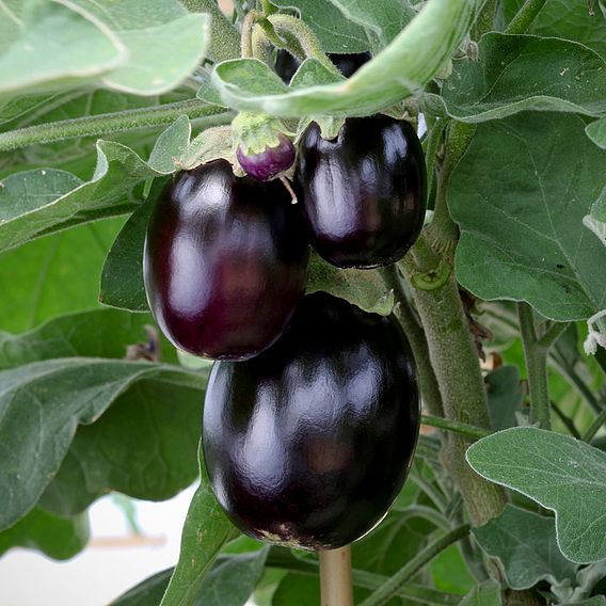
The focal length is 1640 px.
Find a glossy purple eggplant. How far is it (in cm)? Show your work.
Position in the image: (314, 427)
Opposite edges: (258, 538), (371, 314)
Span in pixels = √((371 − 258)² + (538 − 314)²) = 251 px
True span ≈ 11.6 cm
Depth = focal length × true span ÷ span in pixels = 1640 × 11.6 ÷ 251 = 75.8 cm
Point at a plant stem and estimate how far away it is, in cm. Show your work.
Position in the image: (459, 389)
Opposite edges: (440, 287), (484, 522)
Span in pixels = √((484 − 440)² + (522 − 287)²) = 239 px
True span ≈ 13.1 cm
Depth = focal length × true span ÷ span in pixels = 1640 × 13.1 ÷ 239 = 89.9 cm
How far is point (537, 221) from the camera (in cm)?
85.2
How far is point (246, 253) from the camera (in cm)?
70.1
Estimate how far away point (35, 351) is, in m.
1.198
